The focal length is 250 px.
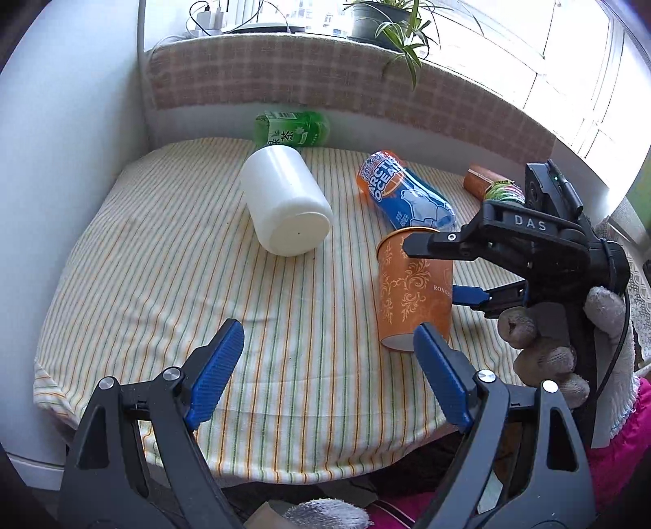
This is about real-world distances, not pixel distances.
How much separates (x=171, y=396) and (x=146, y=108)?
52.5cm

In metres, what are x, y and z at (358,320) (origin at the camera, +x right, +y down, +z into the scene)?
(0.027, 0.051, 0.206)

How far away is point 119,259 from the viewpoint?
7.59 inches

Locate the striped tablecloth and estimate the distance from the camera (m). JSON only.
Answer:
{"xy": [162, 265], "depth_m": 0.203}

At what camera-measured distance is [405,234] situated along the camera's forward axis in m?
0.192

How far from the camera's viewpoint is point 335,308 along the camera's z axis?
0.211m

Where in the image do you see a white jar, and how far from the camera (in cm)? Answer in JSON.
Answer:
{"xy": [284, 203], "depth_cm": 19.4}

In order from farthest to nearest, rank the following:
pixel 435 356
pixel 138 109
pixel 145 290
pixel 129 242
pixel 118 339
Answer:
pixel 138 109 → pixel 129 242 → pixel 145 290 → pixel 118 339 → pixel 435 356

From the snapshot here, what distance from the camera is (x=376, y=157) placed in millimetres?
282

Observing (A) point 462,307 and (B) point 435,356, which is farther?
(A) point 462,307

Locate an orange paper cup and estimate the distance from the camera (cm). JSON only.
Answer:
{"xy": [413, 293], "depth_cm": 16.9}

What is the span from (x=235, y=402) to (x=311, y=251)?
0.156 metres

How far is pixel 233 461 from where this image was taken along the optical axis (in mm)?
118

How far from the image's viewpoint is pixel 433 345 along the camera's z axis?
91 mm

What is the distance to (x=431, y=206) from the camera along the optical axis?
0.232m

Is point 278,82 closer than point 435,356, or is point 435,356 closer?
point 435,356

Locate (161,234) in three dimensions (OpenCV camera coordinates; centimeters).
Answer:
(-17.7, -2.7, 22.5)

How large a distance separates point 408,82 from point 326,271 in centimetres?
37.0

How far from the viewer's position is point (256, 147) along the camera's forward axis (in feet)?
1.212

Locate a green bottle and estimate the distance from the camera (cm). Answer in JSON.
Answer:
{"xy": [291, 129], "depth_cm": 35.0}

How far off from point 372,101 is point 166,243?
1.290 ft
